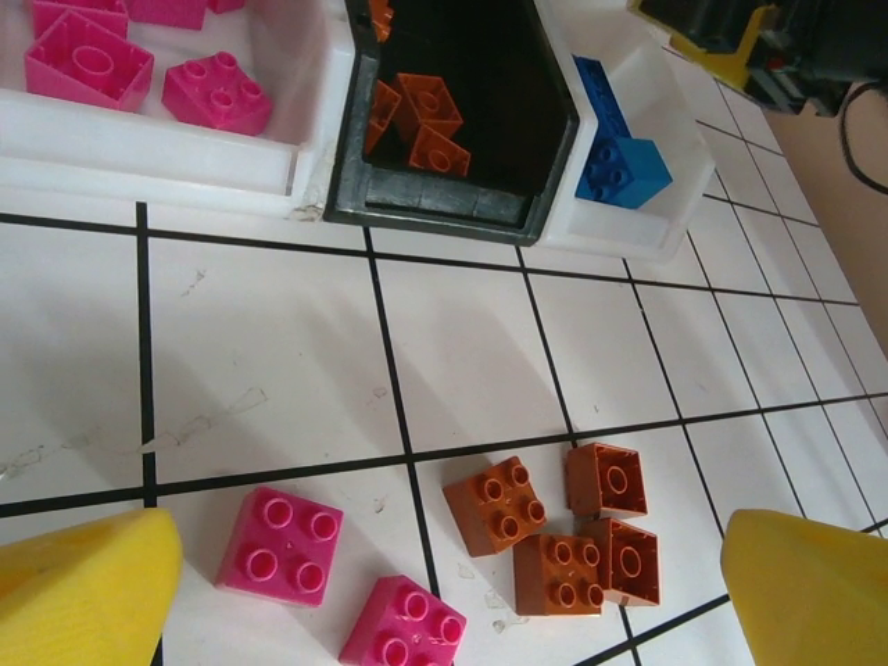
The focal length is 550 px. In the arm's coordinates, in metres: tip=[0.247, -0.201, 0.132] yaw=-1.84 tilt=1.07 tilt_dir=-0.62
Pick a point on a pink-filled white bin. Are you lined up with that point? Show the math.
Pink-filled white bin: pixel (139, 167)
Going straight down, the gripper lands at: (270, 579)
Error right in the image: about -0.070 m
Error up in the image: about 0.125 m
Image right, in the arm's axes = (cos(yaw), sin(yaw)) = (cos(-1.84), sin(-1.84)) = (-0.266, -0.964)
Image up, in the arm's axes = (-sin(yaw), cos(yaw)) = (0.964, -0.266)
Move = error right * image right + error up * image up = -0.070 * (-0.266, -0.964) + 0.125 * (0.964, -0.266) = (0.139, 0.034) m
Target = tip + move = (0.247, -0.201) + (0.139, 0.034) = (0.386, -0.167) m
Distance to move = sqrt(0.139^2 + 0.034^2) = 0.143 m
Lined up (within 0.02 m)? 0.143 >= 0.02, so no
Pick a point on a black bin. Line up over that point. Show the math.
Black bin: pixel (430, 208)
Going straight down, the gripper lands at: (270, 579)
Error right in the image: about 0.044 m
Error up in the image: about 0.159 m
Image right, in the arm's axes = (cos(yaw), sin(yaw)) = (cos(-1.84), sin(-1.84)) = (-0.266, -0.964)
Image up, in the arm's axes = (-sin(yaw), cos(yaw)) = (0.964, -0.266)
Move = error right * image right + error up * image up = 0.044 * (-0.266, -0.964) + 0.159 * (0.964, -0.266) = (0.142, -0.085) m
Target = tip + move = (0.247, -0.201) + (0.142, -0.085) = (0.389, -0.286) m
Distance to move = sqrt(0.142^2 + (-0.085)^2) = 0.165 m
Already lined up (within 0.02 m)? 0.165 >= 0.02, so no
